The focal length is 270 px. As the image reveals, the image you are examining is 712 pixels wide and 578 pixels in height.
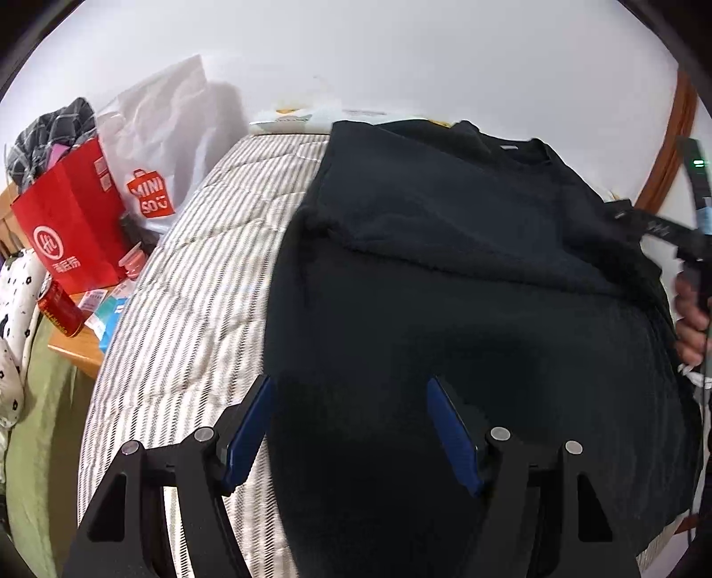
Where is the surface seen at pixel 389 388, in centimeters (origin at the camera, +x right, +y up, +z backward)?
(1.9, -4.4, -13.5)

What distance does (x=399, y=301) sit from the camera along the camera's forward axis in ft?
0.550

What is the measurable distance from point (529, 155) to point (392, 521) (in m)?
0.481

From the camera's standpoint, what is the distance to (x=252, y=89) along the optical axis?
316mm

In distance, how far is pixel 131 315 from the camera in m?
0.150

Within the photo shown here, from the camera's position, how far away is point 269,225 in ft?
0.699

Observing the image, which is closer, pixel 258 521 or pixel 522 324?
pixel 258 521

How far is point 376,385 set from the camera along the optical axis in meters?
0.136

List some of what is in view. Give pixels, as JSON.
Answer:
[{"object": "white wall", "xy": [401, 54]}]

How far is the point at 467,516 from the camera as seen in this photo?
9.4cm

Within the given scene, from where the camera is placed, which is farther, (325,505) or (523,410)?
(523,410)

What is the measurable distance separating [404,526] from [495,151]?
43.3 centimetres

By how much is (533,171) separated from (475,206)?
20.9cm

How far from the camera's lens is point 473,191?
10.07 inches

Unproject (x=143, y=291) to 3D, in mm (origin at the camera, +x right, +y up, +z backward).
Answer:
(-158, 9, -164)

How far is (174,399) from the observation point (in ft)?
0.403

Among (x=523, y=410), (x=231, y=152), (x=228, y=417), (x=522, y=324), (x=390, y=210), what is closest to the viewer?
(x=228, y=417)
